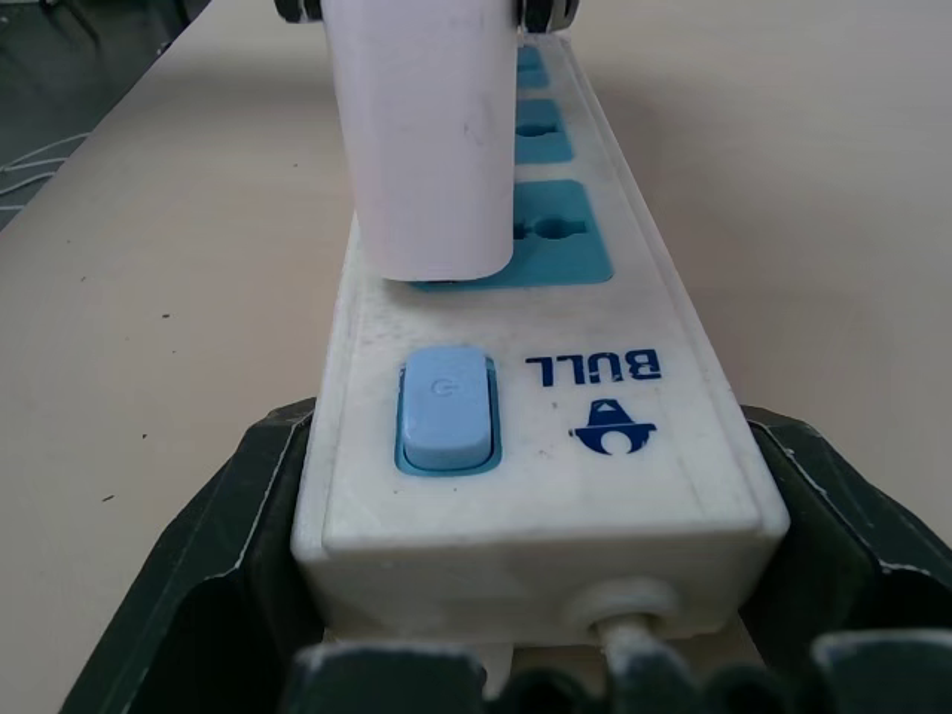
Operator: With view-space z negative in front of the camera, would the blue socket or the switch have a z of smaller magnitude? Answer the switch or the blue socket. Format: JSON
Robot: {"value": "the switch"}
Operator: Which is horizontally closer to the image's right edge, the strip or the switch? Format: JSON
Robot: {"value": "the strip"}
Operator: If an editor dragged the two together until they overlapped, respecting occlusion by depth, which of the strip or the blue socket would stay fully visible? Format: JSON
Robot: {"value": "the strip"}
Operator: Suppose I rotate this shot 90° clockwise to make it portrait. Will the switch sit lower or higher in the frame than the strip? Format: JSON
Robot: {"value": "higher"}
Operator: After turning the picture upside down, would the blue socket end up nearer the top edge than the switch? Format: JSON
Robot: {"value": "no"}
